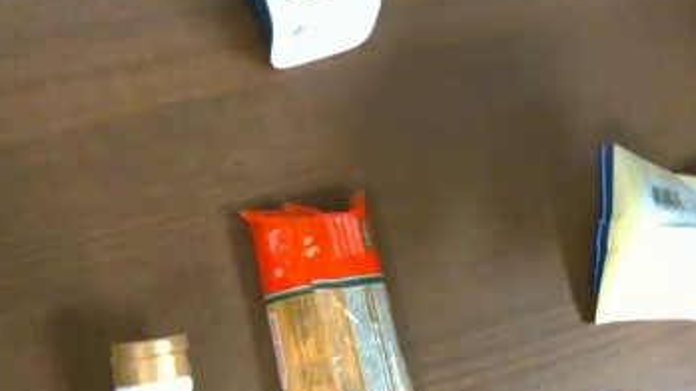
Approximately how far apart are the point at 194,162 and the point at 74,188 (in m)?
0.089

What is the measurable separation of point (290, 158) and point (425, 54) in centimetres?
15.4

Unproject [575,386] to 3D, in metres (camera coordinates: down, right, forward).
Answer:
(0.143, 0.168, 0.503)

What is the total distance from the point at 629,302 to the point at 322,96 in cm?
28.8

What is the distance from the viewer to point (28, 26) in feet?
1.556

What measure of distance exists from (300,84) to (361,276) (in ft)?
0.552

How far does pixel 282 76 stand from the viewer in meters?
0.518

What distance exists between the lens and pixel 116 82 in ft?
1.572

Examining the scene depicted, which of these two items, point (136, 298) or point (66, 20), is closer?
point (136, 298)

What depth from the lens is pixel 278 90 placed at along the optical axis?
51.3 centimetres

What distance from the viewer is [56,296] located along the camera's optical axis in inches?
16.61

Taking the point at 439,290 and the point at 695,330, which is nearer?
the point at 439,290

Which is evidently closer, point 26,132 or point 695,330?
point 26,132

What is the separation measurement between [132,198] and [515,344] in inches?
11.98

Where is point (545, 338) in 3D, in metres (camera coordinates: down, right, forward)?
(0.108, 0.148, 0.509)

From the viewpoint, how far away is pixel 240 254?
18.31 inches

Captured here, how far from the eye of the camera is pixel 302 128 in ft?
1.667

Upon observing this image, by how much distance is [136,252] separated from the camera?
0.446 metres

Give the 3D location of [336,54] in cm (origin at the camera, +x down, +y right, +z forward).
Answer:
(-11.5, -1.1, 53.6)

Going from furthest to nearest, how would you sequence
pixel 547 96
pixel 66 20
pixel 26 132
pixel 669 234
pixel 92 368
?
pixel 547 96 → pixel 669 234 → pixel 66 20 → pixel 26 132 → pixel 92 368

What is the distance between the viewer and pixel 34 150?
44.7cm

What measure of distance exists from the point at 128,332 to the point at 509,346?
0.915 ft

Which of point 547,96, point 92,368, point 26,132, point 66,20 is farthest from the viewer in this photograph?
point 547,96
